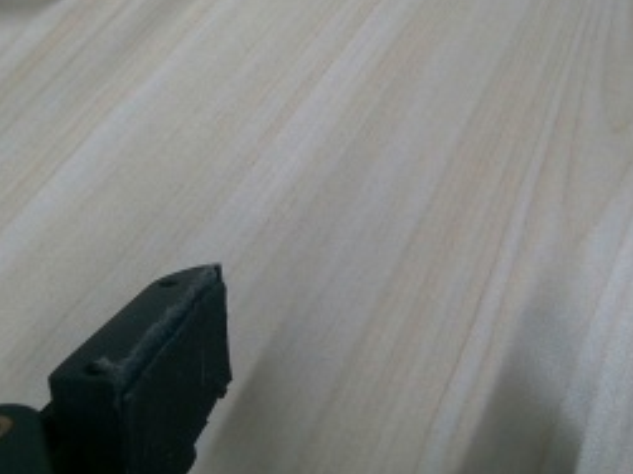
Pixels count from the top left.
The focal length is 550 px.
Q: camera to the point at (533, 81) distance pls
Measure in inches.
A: 6.1 in
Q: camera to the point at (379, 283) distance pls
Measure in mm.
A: 128 mm
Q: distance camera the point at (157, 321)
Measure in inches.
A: 2.9 in
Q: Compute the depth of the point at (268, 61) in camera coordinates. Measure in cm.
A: 15.8 cm
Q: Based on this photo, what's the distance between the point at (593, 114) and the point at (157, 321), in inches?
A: 5.3 in
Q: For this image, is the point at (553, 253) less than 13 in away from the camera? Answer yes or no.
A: yes
